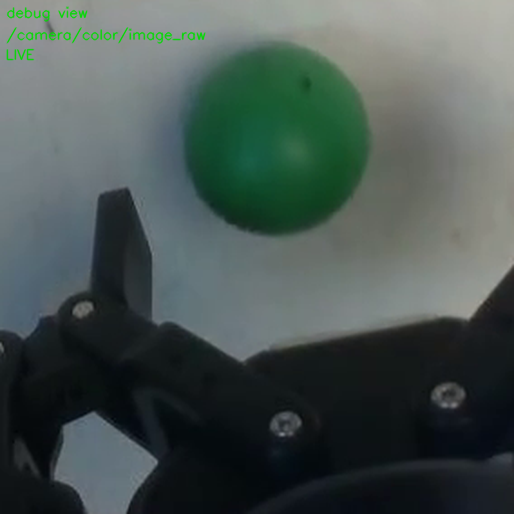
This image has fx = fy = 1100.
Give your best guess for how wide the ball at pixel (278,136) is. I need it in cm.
4.3 centimetres
